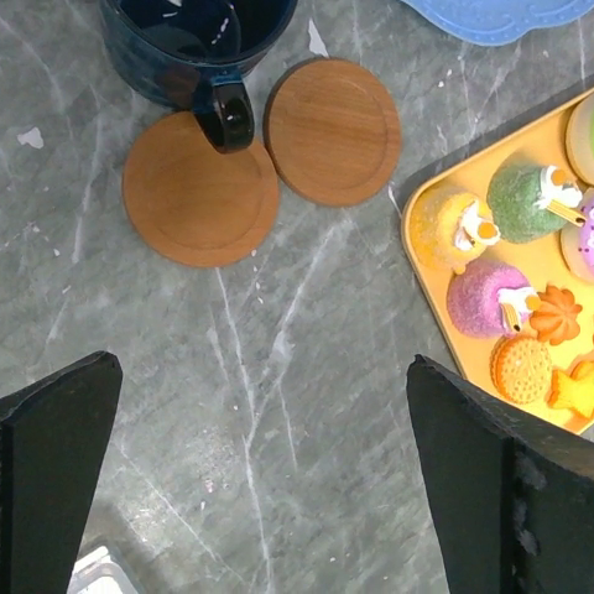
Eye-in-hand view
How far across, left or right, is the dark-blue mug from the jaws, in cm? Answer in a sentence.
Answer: The TCP must translate sideways to align with the dark-blue mug, by 3.5 cm to the left.
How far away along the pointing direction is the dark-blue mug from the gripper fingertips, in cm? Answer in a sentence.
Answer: The approach depth from the fingertips to the dark-blue mug is about 14.8 cm.
